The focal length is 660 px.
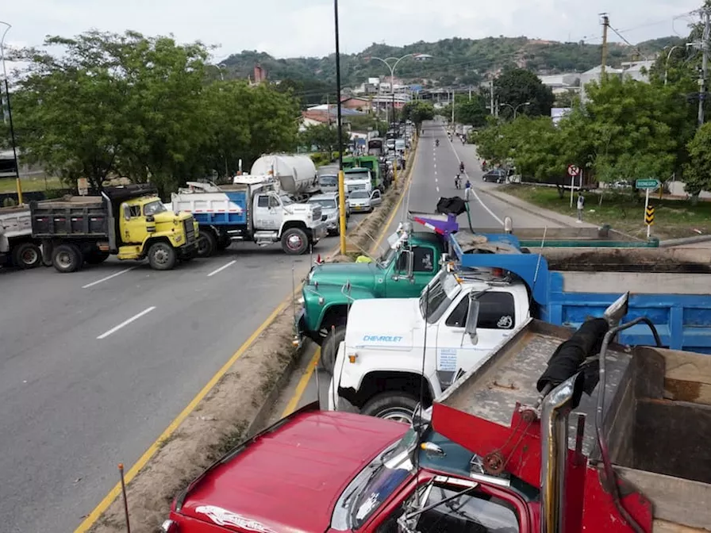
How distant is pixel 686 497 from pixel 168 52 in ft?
99.9

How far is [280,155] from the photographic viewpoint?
35294mm

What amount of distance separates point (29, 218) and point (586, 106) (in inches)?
1012

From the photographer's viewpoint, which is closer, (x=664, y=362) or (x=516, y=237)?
(x=664, y=362)

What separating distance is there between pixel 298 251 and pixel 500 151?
30009mm

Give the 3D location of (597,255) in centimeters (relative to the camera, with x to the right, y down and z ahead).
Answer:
(355, -16, 969)

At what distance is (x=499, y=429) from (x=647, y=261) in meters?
6.95

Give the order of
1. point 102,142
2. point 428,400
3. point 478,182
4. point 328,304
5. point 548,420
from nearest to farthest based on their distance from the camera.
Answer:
point 548,420 < point 428,400 < point 328,304 < point 102,142 < point 478,182

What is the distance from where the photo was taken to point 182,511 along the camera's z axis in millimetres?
4210

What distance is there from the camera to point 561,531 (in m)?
3.00

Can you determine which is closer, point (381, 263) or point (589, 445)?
point (589, 445)

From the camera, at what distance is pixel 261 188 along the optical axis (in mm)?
22766

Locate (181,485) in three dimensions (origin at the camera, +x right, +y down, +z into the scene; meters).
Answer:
(-1.66, 2.08, 6.28)

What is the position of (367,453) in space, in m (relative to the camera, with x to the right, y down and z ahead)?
(0.09, 1.32, 4.68)

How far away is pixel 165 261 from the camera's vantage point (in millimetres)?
19785

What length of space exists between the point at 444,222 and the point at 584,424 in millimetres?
7269

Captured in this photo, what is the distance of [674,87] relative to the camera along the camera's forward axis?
32325mm

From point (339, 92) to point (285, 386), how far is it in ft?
40.8

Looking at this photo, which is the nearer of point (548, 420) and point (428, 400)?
point (548, 420)

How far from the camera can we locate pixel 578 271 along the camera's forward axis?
7868 mm

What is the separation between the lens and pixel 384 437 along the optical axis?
4.97 meters

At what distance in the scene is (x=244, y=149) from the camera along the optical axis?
44309 mm

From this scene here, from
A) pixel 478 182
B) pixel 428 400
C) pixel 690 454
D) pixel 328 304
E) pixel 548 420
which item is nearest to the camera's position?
pixel 548 420
